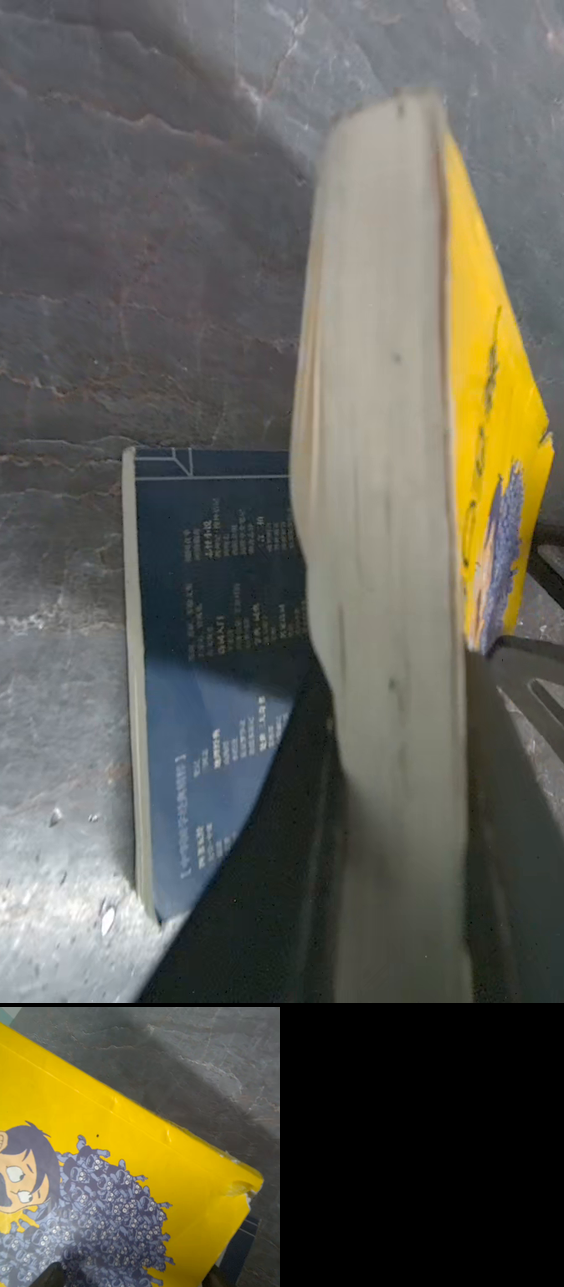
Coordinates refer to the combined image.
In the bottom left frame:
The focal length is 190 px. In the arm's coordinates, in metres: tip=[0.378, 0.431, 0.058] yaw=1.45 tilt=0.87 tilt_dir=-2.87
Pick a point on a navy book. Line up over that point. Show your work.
Navy book: at (233, 1254)
Spot straight below the gripper: (134, 1277)
Error right in the image ≈ 0.047 m
Error up in the image ≈ 0.010 m
Image right, in the arm's axes = (cos(yaw), sin(yaw)) = (cos(1.45), sin(1.45)) = (0.121, 0.993)
Image up, in the arm's axes = (-sin(yaw), cos(yaw)) = (-0.993, 0.121)
Move = error right × image right + error up × image up = 0.047 × (0.121, 0.993) + 0.010 × (-0.993, 0.121) = (-0.004, 0.048) m
Goal = tip + move = (0.378, 0.431) + (-0.004, 0.048) = (0.374, 0.479) m
Length of the move = √((-0.004)² + 0.048²) = 0.048 m
Lined up before the move (within 0.02 m)? 0.048 ≥ 0.02, so no
